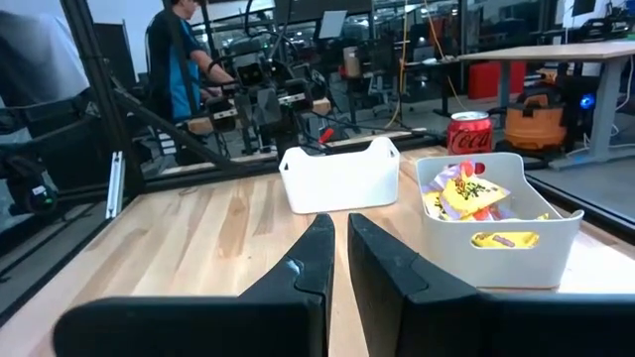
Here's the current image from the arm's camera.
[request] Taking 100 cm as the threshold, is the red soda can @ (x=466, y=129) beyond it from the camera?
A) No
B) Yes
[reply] A
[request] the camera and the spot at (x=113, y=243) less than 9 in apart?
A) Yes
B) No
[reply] B
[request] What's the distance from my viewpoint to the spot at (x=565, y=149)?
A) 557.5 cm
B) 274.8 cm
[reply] B
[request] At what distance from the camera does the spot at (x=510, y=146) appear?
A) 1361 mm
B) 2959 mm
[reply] B
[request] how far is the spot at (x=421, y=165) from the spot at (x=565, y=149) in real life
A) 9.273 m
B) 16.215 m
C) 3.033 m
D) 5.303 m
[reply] C
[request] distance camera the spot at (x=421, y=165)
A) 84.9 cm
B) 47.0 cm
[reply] B
